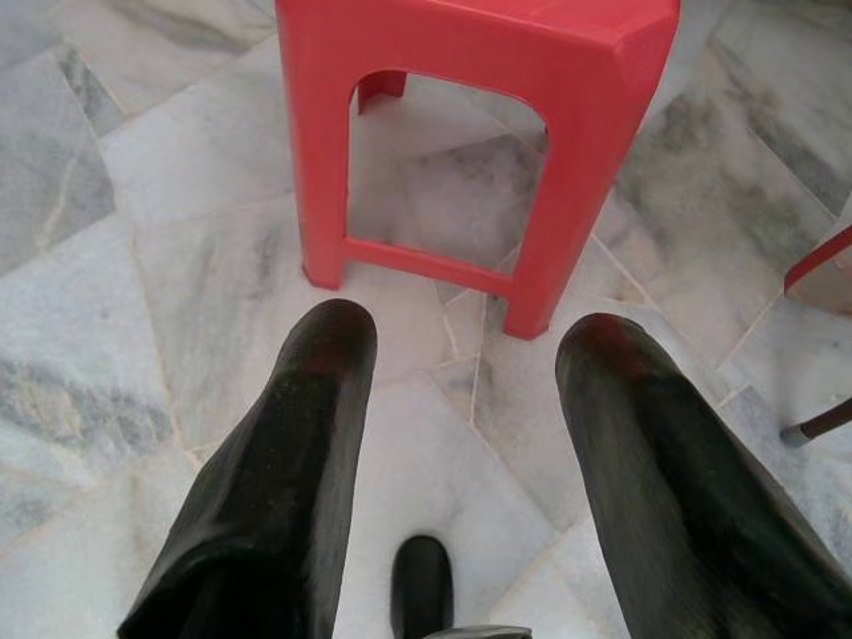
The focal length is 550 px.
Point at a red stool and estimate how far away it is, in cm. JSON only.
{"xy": [583, 60], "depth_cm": 33.8}
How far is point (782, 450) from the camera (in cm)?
70.4
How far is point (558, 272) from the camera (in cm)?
57.4
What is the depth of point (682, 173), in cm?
84.3
